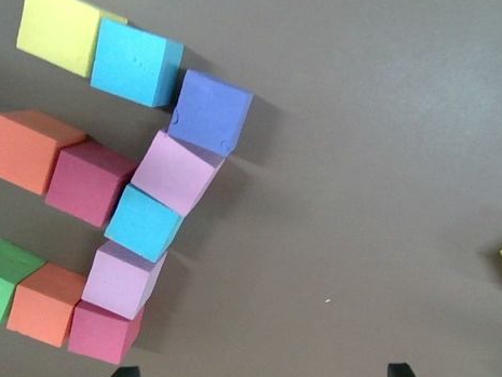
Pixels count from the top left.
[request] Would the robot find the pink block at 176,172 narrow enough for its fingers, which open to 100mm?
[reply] yes
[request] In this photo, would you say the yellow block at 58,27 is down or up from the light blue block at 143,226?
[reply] up
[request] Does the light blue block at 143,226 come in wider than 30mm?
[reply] yes
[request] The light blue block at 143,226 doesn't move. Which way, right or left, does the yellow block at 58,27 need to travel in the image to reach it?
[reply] right
